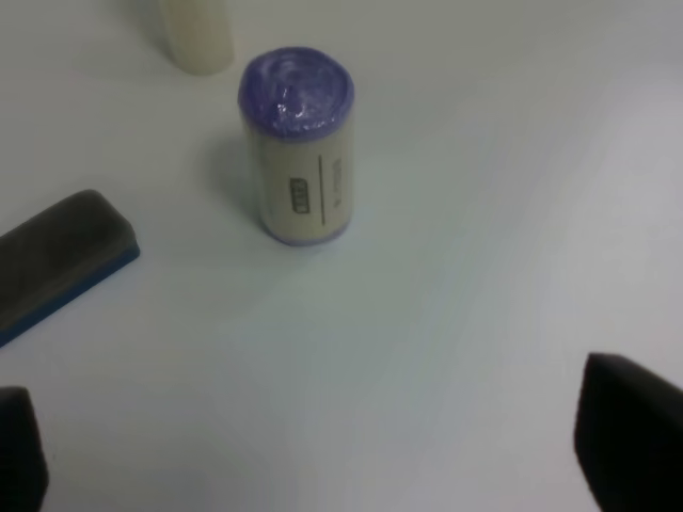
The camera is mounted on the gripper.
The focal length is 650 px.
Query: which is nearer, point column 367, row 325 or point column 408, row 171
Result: point column 367, row 325
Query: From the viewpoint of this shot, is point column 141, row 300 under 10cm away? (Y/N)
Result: N
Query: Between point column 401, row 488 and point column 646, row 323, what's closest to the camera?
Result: Point column 401, row 488 is nearer.
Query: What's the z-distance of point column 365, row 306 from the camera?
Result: Somewhere near 31.4cm.
